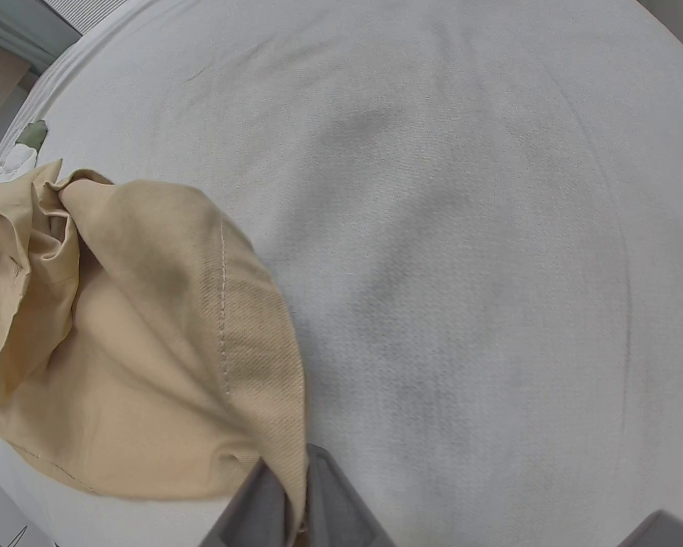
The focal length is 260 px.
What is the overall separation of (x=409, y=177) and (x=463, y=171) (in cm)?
2.4

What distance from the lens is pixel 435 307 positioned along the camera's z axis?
0.330 ft

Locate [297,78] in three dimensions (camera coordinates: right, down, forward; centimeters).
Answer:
(-2.3, -12.5, 14.9)

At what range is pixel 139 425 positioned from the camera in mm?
100

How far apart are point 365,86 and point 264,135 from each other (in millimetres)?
63

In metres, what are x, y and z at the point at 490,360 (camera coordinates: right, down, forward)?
(0.058, 0.031, 0.093)

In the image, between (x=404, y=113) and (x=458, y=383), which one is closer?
(x=458, y=383)

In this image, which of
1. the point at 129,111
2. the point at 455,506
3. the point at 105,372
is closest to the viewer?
the point at 455,506

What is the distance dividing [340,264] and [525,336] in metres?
0.080

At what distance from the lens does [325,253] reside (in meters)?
0.113

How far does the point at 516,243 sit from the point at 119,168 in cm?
26.7

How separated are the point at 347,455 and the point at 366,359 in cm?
4.0

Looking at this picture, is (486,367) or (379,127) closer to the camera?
(486,367)

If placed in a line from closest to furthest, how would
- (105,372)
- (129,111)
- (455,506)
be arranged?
(455,506) → (105,372) → (129,111)

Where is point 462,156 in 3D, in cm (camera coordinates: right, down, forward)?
(5.6, -5.3, 11.4)

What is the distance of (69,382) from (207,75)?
0.850 feet

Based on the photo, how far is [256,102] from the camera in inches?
5.88

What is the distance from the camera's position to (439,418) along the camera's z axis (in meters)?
0.090

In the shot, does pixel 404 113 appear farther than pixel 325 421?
Yes

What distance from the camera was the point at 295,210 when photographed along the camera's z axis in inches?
4.78

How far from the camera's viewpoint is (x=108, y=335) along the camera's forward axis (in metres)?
0.104

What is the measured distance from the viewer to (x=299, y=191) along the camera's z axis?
0.124 m

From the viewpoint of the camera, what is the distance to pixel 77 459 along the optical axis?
0.097m
